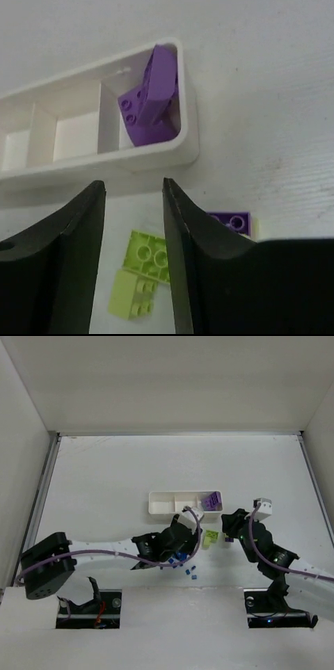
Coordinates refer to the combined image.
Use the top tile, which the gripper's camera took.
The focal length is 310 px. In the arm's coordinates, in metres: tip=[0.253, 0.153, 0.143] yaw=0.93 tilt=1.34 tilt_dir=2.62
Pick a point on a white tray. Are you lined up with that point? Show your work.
White tray: at (72, 166)
Where the gripper would land if lowered straight down: (212, 228)
Error right in the picture ≈ -0.092 m
Error up in the picture ≈ 0.048 m
Picture right, in the arm's axes = (cos(yaw), sin(yaw)) = (cos(0.93), sin(0.93)) = (0.598, 0.802)
Picture up, in the arm's axes = (-sin(yaw), cos(yaw)) = (-0.802, 0.598)
Move = error right × picture right + error up × picture up = -0.092 × (0.598, 0.802) + 0.048 × (-0.802, 0.598) = (-0.094, -0.045) m
New position = tip + move = (0.253, 0.153) + (-0.094, -0.045) = (0.159, 0.108) m
Length of the move = √((-0.094)² + (-0.045)²) = 0.104 m
Lined up (within 0.02 m)? 0.104 ≥ 0.02, so no
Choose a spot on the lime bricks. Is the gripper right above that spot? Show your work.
Lime bricks: at (144, 271)
Where the gripper would land if lowered straight down: (212, 228)
Error right in the picture ≈ -0.051 m
Error up in the picture ≈ -0.032 m
Picture right, in the arm's axes = (cos(yaw), sin(yaw)) = (cos(0.93), sin(0.93)) = (0.598, 0.802)
Picture up, in the arm's axes = (-sin(yaw), cos(yaw)) = (-0.802, 0.598)
Move = error right × picture right + error up × picture up = -0.051 × (0.598, 0.802) + (-0.032) × (-0.802, 0.598) = (-0.005, -0.060) m
New position = tip + move = (0.253, 0.153) + (-0.005, -0.060) = (0.248, 0.093) m
Length of the move = √((-0.005)² + (-0.060)²) = 0.060 m
Lined up (within 0.02 m)? 0.060 ≥ 0.02, so no
